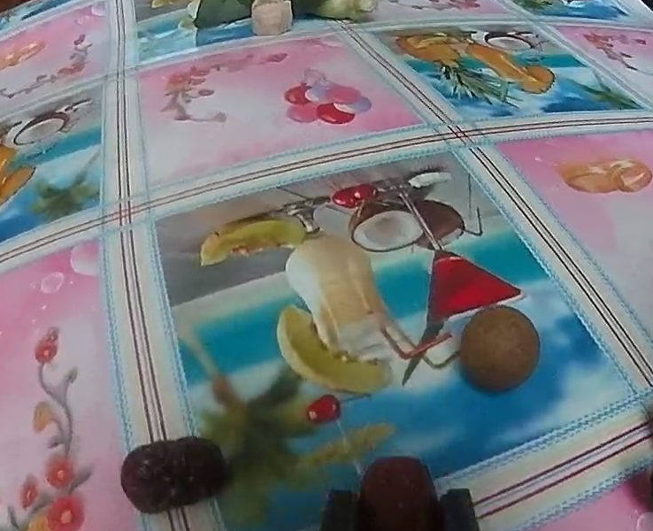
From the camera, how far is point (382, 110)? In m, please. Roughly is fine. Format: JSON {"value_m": 0.25}
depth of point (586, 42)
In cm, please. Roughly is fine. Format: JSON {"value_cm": 34}
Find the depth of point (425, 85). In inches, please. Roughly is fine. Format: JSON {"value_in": 11}
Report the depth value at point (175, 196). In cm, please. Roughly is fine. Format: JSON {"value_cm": 21}
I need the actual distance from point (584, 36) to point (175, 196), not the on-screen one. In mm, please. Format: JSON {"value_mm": 318}
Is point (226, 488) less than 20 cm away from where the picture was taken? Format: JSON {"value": true}
